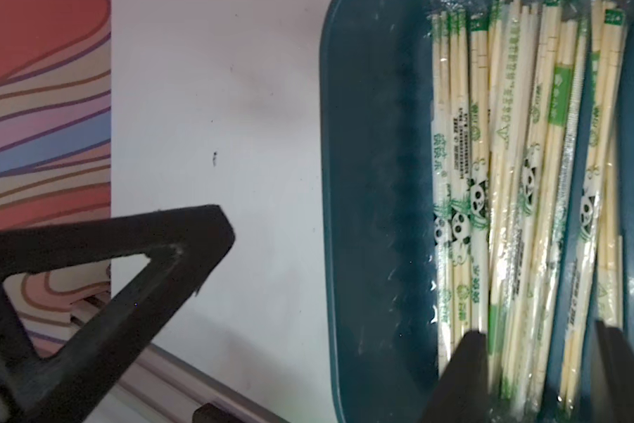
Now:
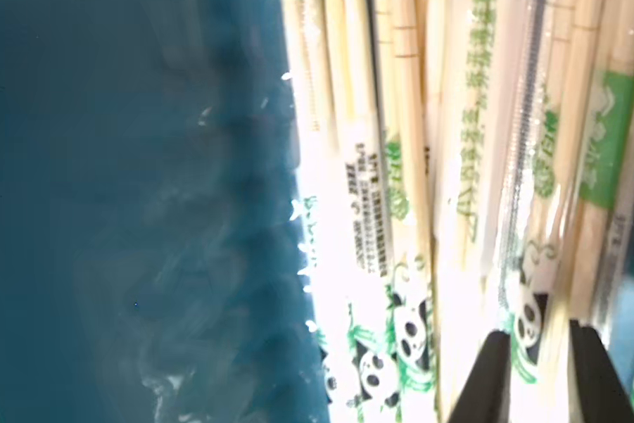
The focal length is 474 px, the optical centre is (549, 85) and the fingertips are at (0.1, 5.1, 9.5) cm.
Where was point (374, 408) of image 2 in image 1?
[457, 245]
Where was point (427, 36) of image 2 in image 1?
[491, 58]
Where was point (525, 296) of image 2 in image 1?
[528, 172]
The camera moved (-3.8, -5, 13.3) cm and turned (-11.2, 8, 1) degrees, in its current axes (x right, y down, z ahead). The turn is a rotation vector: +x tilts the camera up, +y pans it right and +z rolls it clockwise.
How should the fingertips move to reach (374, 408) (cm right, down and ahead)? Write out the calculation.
Same point in image 1: (457, 245)
Lens distortion: small
Without the rotation = (457, 245) rotated by (11.2, -8, -1) degrees = (394, 153)
Disparity in y = 153 - 408 = -255 px
Pixels from centre = 153 - 85 = 68 px
Depth = (focal length * move down - pixels from centre * move ahead) / disparity = (474 * (-5) - 68 * 13.3) / (-255) = (-2370 - 904.4) / (-255) = -3274.4 / (-255) = 12.8 cm
Right of the camera ≈ -4.7 cm
Down from the camera ≈ 8.2 cm
Offset = (right, down, depth) - fingertips = (-4.7, 8.2, 12.8) - (0.1, 5.1, 9.5) = (-4.8, 3.1, 3.3) cm
Is that point where the fingertips would close? no
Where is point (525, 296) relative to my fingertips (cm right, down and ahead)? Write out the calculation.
Same point in image 1: (528, 172)
Lens distortion: small
Without the rotation = (528, 172) rotated by (11.2, -8, -1) degrees = (462, 80)
Disparity in y = 80 - 296 = -216 px
Pixels from centre = 80 - 85 = -5 px
Depth = (focal length * move down - pixels from centre * move ahead) / disparity = (474 * (-5) - (-5) * 13.3) / (-216) = (-2370 - (-66.5)) / (-216) = -2303.5 / (-216) = 10.7 cm
Right of the camera ≈ -0.5 cm
Down from the camera ≈ 4.4 cm
Offset = (right, down, depth) - fingertips = (-0.5, 4.4, 10.7) - (0.1, 5.1, 9.5) = (-0.6, -0.7, 1.2) cm
Is that point where the fingertips would close? maybe
